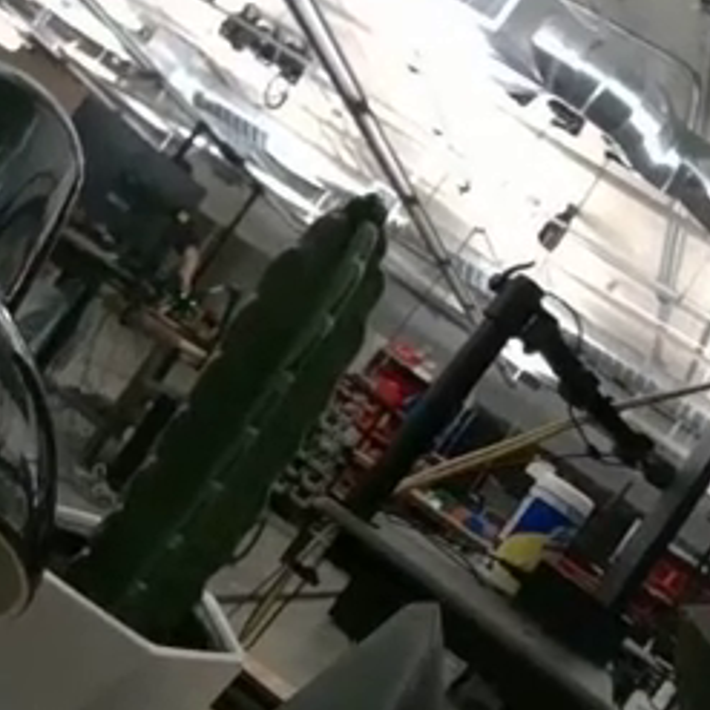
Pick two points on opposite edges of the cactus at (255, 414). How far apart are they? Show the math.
Physical size ≈ 5.7 cm
Endpoints: (198, 377), (297, 442)
Apparent size = √((297 - 198)² + (442 - 377)²) = 118 px
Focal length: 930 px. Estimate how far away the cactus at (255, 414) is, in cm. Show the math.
Distance from the camera = focal length · physical size / apparent size = 930 · 5.7 / 118 = 44.9 cm
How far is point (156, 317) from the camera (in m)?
4.040
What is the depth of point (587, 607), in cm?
124.2
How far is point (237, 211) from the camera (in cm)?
489.1
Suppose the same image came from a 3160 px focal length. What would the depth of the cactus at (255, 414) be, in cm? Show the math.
Distance from the camera = focal length · physical size / apparent size = 3160 · 5.7 / 118 = 152.6 cm
